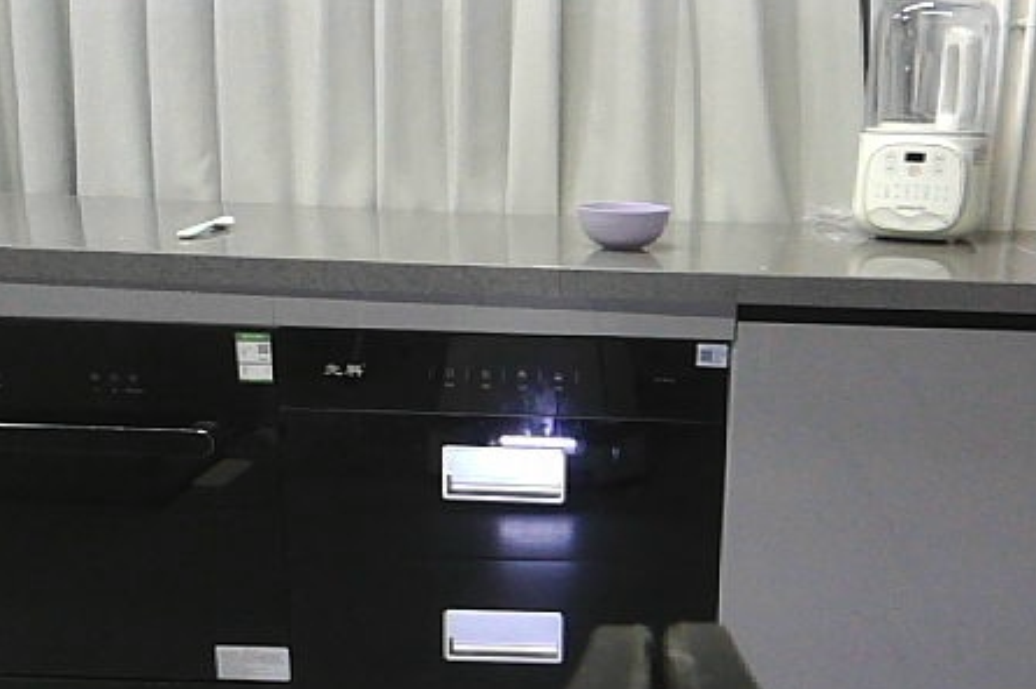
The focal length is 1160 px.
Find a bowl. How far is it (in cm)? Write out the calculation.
Location: (613, 224)
Endpoints: (583, 225), (664, 225)
Size in pixels = 664 − 583 = 81 px
Real size ≈ 11.1 cm
Distance from the camera = focal length × real size / size in pixels = 1160 × 11.1 / 81 = 159.0 cm
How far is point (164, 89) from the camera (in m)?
2.011
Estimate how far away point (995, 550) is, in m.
1.499
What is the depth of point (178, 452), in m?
1.504
